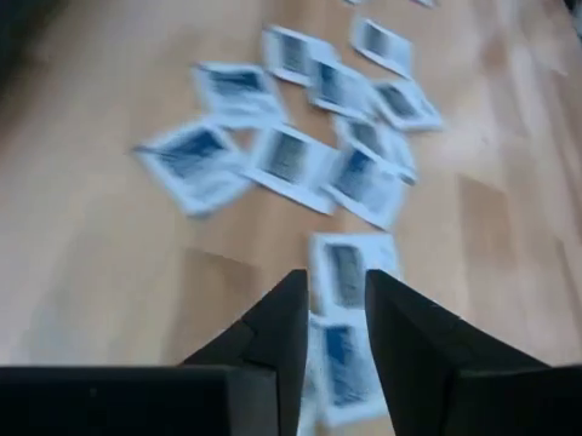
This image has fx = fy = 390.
> Roughly how far is the spot at (227, 58) from the spot at (326, 267) in the actual scene, in meters?
roughly 0.152 m
> Hey, which is nearer the camera, the spot at (129, 141) or the spot at (538, 233)?
That's the spot at (129, 141).
> Looking at this photo, would you say the spot at (331, 412) is nearer to the camera than the spot at (227, 58)? Answer yes or no.
Yes.
> What's the z-distance of the spot at (326, 267) from the camera, in meters?
That's 0.209 m.
> Tell me the distance from the viewpoint to the spot at (211, 42). Use meters.
About 0.261 m from the camera.
> is the spot at (275, 39) further away than 0.5 m from cam
Answer yes or no.
No.
